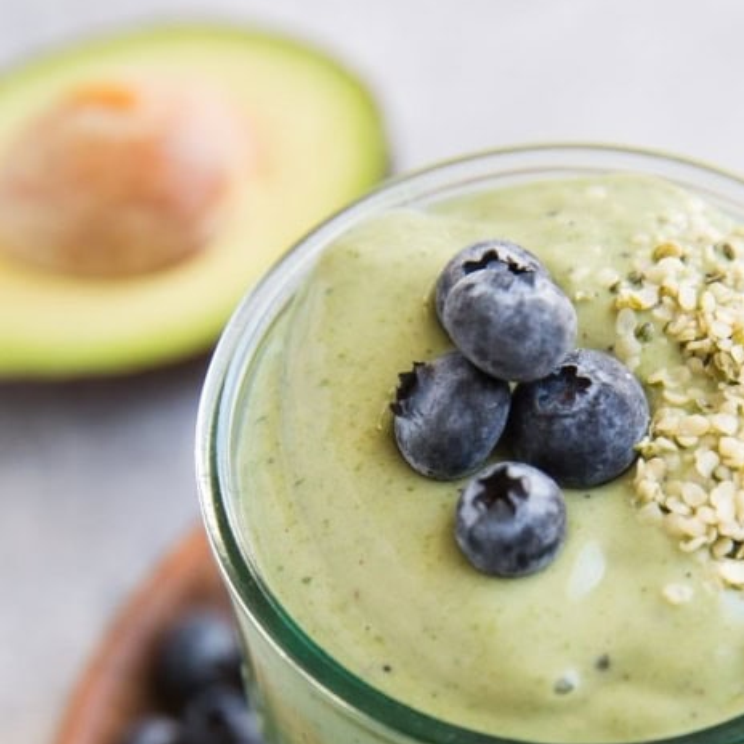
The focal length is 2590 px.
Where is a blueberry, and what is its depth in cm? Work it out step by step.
Pixel: (579, 419)
Endpoints: (513, 452), (642, 388)
Apparent size = √((642 − 513)² + (452 − 388)²) = 144 px
True size ≈ 1.6 cm
Distance = focal length × true size / apparent size = 2590 × 1.6 / 144 = 28.8 cm
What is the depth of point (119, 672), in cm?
39.4
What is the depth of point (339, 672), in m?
0.289
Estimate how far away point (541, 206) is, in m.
0.317
